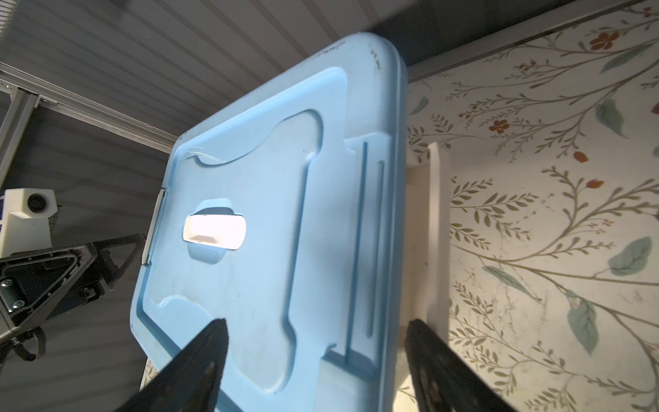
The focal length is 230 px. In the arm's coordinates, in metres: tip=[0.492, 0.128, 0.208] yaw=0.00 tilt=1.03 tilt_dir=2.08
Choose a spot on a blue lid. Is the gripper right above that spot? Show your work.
Blue lid: at (278, 214)
Where the gripper would land: (335, 328)
Gap right in the picture: about -0.040 m
Gap up in the picture: about 0.059 m
Picture right, in the arm's axes = (cos(yaw), sin(yaw)) = (cos(0.00), sin(0.00)) = (1.000, 0.000)
Picture up, in the arm's axes = (-sin(yaw), cos(yaw)) = (0.000, 1.000)
Move = gap right * picture right + gap up * picture up = -0.040 * (1.000, 0.000) + 0.059 * (0.000, 1.000) = (-0.040, 0.059) m
Target = tip + move = (0.492, 0.128) + (-0.040, 0.059) = (0.452, 0.187) m
Length of the move = sqrt((-0.040)^2 + 0.059^2) = 0.071 m
Lined up (within 0.02 m)? 0.071 >= 0.02, so no
